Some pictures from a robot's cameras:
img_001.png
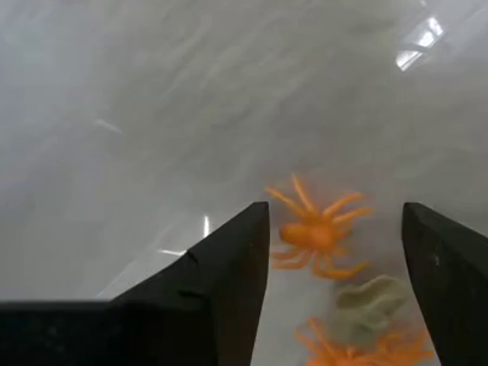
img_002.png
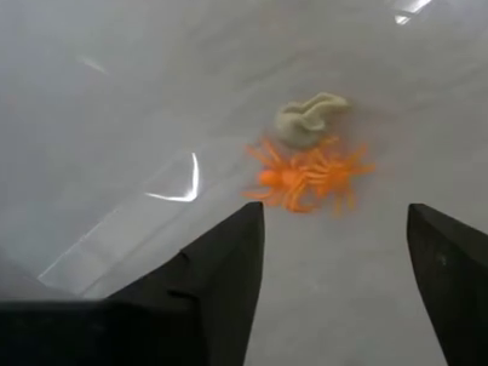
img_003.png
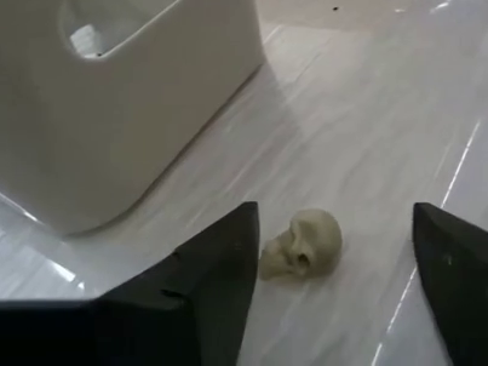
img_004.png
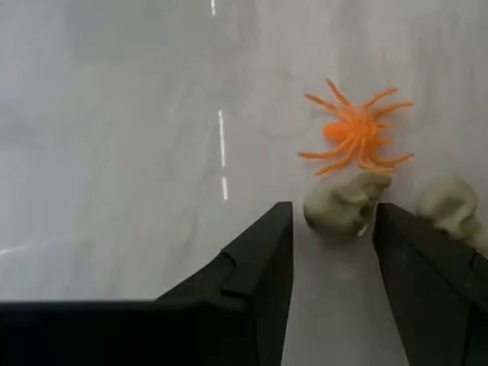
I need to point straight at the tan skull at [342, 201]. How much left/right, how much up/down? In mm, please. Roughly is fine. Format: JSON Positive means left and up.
{"left_mm": -1, "up_mm": 5}
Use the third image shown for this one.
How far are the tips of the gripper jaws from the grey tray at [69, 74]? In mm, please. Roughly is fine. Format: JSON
{"value_mm": 81}
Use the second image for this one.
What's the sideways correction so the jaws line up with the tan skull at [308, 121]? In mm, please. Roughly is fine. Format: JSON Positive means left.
{"left_mm": 8}
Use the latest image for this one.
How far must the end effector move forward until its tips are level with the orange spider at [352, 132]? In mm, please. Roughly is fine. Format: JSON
{"value_mm": 15}
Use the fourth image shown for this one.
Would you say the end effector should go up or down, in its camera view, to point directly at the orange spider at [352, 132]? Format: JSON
{"value": "up"}
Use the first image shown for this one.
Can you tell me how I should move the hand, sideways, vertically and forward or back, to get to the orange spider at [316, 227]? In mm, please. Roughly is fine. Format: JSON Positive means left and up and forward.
{"left_mm": 6, "up_mm": -4, "forward_mm": 4}
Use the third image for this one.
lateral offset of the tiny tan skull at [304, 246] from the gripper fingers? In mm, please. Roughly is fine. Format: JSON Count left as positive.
{"left_mm": 9}
